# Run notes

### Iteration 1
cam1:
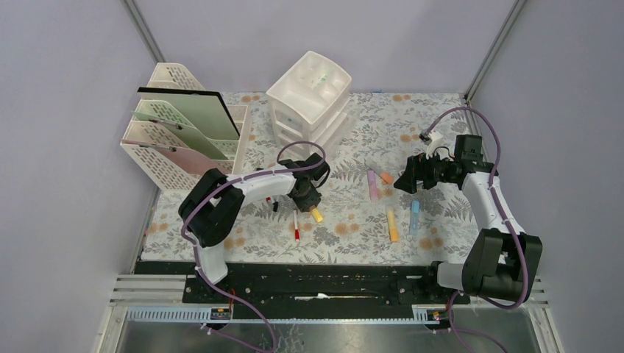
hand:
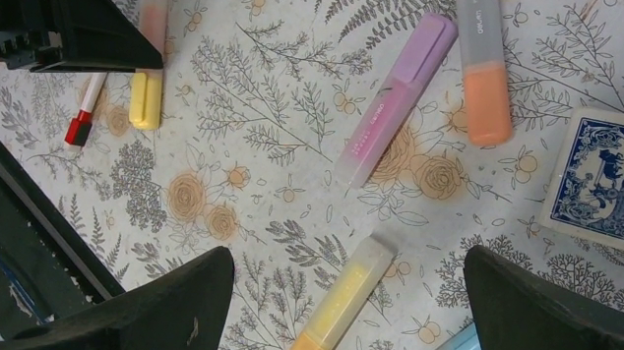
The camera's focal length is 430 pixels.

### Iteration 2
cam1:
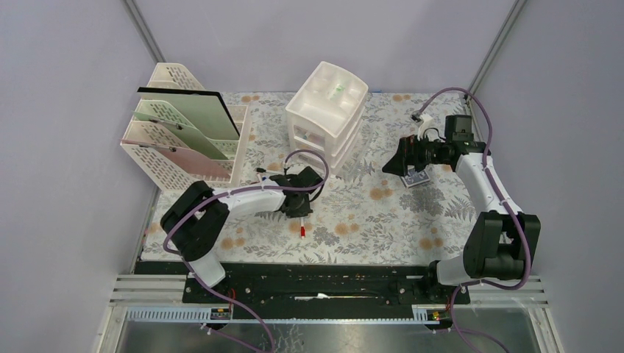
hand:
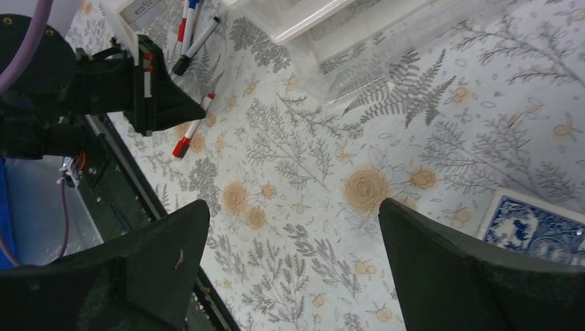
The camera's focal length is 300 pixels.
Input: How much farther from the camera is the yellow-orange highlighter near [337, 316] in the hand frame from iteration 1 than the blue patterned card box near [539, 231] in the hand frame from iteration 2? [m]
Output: 0.060 m
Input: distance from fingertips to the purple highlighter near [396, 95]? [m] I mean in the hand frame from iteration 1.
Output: 0.144 m
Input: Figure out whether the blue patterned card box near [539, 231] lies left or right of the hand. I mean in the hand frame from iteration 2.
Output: right
